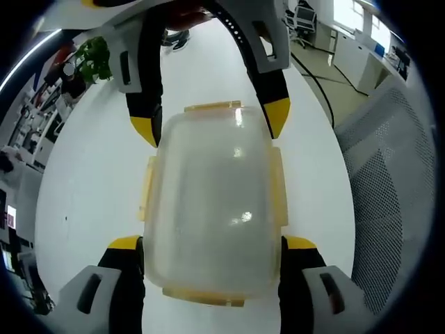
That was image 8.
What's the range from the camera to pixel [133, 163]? Depth: 0.230 metres.
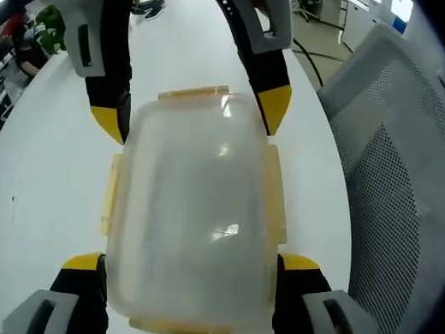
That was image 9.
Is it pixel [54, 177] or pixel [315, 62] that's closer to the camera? Pixel [54, 177] is closest.
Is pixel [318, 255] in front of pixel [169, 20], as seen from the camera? Yes.
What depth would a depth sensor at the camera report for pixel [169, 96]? About 0.162 metres.
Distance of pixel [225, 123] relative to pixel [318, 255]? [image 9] Around 0.162 metres.
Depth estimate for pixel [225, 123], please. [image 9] The depth is 0.168 metres.
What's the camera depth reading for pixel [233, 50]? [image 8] The depth is 0.362 metres.
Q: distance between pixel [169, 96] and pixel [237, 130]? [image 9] Approximately 0.073 metres.
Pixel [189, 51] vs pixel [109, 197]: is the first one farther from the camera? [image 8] Yes.
